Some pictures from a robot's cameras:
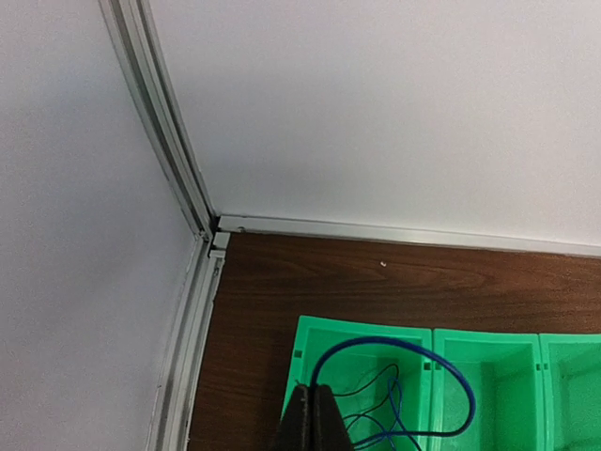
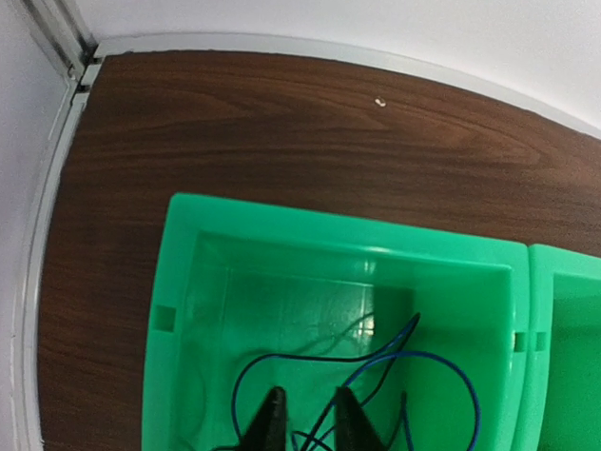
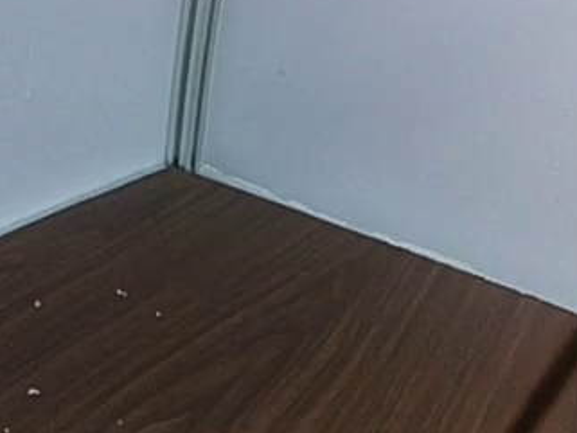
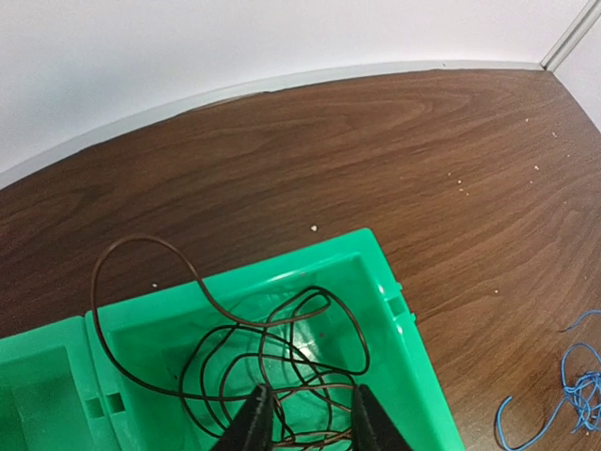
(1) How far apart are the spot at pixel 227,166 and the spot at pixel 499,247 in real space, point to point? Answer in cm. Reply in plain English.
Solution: 23.2 cm or so.
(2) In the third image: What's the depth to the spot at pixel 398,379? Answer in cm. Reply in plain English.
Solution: 36.0 cm, roughly.
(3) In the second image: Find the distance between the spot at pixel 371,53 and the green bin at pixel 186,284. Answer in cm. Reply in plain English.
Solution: roughly 22.6 cm
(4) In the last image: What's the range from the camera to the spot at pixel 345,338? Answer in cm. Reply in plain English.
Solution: Roughly 16.6 cm from the viewpoint.
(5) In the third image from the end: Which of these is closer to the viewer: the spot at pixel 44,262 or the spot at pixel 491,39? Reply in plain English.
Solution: That would be the spot at pixel 44,262.
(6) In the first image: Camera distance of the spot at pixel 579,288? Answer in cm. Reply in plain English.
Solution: Roughly 36.0 cm from the viewpoint.
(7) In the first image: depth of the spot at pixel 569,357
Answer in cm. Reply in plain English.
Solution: 27.0 cm, roughly.
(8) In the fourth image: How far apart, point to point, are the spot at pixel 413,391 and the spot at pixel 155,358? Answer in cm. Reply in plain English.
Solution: Approximately 12.5 cm.
